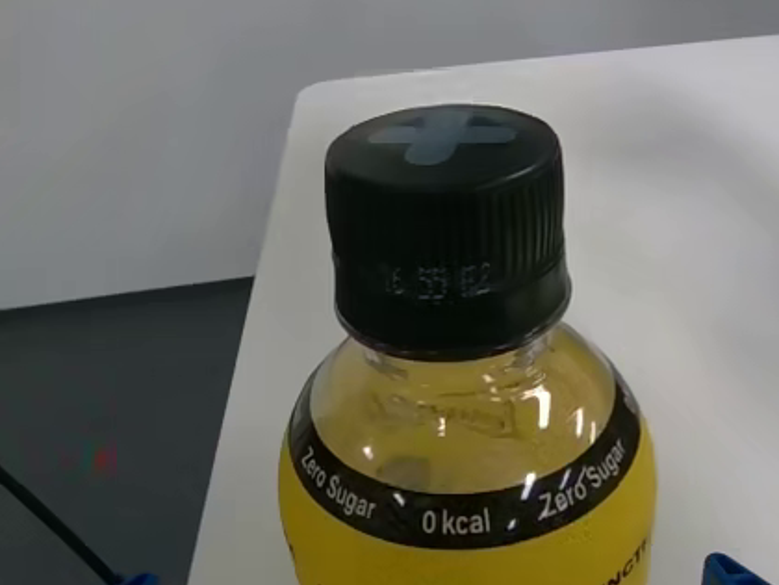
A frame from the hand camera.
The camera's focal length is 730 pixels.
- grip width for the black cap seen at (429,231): 3 centimeters
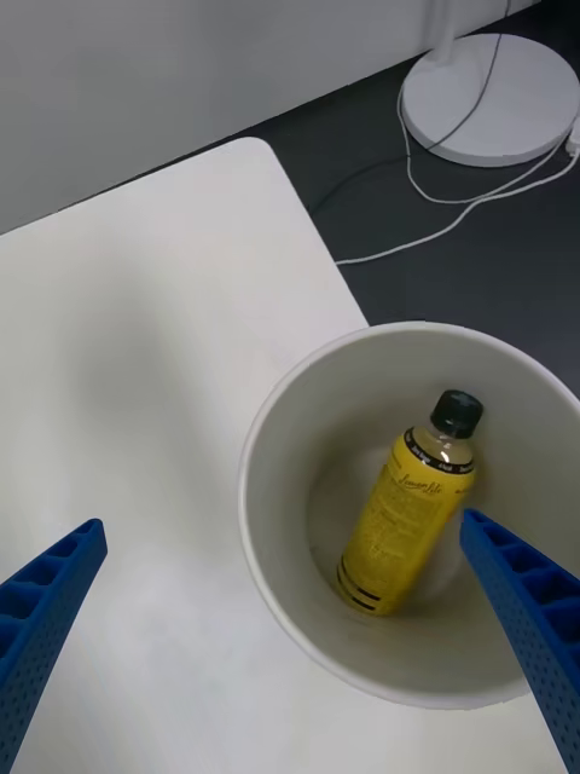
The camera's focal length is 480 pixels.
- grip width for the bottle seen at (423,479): 6 centimeters
